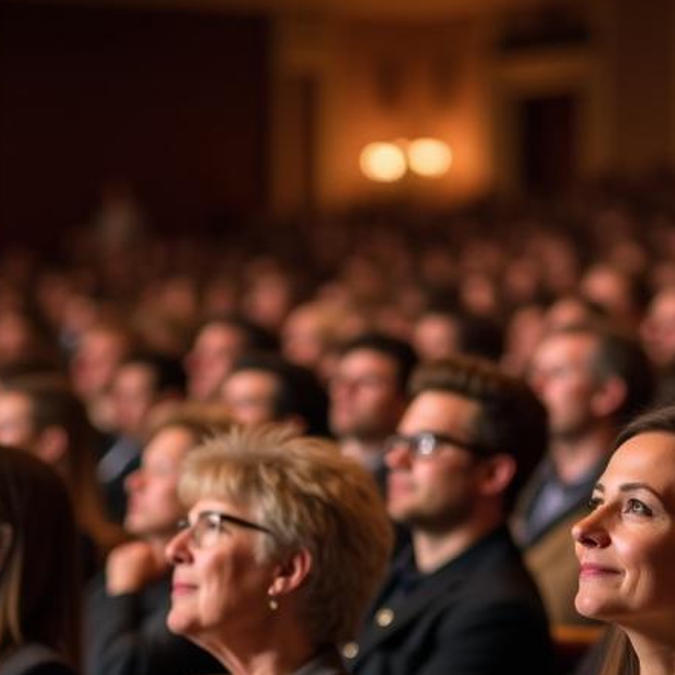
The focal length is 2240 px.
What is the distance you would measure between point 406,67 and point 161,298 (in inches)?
311

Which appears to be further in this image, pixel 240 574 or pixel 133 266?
pixel 133 266

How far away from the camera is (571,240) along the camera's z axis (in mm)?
10602

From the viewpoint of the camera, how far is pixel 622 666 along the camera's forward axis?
218cm

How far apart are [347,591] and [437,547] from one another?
2.85ft

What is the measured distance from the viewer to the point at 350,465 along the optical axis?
2803 millimetres

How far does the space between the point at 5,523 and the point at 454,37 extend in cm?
1570

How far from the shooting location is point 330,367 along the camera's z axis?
5386 mm

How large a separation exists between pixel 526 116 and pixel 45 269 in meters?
4.86

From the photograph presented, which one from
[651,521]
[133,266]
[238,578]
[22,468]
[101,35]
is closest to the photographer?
[651,521]

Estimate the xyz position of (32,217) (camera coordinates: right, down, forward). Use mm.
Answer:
(-2317, -910, 17146)

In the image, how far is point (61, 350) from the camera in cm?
885

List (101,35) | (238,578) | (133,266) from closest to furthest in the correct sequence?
(238,578)
(133,266)
(101,35)

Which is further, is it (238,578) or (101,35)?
(101,35)

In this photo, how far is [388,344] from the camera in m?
4.59

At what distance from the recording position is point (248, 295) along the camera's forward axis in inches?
409

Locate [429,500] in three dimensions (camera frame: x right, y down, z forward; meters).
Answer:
(0.15, 0.26, 3.54)

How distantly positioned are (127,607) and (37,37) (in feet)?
44.7

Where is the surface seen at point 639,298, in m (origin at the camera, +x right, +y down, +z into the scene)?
(0.86, -0.11, 6.34)

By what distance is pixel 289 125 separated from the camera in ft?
59.5

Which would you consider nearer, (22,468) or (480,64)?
(22,468)

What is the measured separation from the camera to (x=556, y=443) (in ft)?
14.5

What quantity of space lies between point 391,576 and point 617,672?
5.29ft
